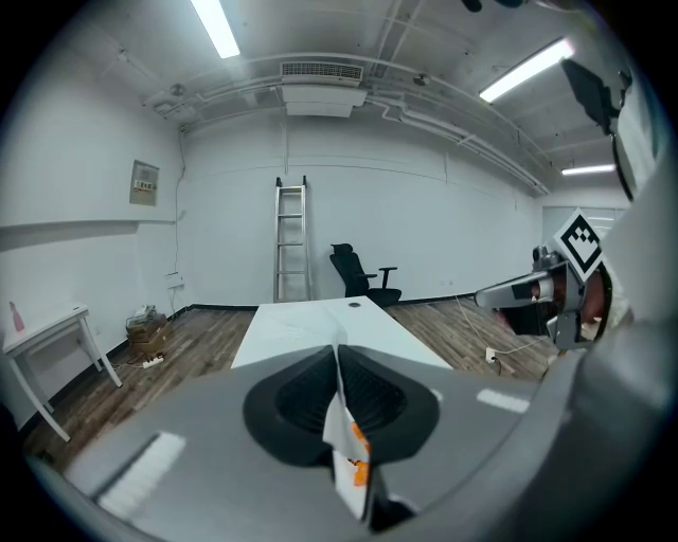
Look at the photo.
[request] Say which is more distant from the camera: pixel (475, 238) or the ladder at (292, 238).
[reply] pixel (475, 238)
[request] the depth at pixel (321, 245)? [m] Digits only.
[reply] 2.01
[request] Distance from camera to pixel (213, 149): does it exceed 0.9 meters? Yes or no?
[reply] Yes
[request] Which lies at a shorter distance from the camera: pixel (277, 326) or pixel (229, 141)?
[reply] pixel (277, 326)
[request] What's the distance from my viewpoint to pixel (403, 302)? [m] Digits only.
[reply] 2.32
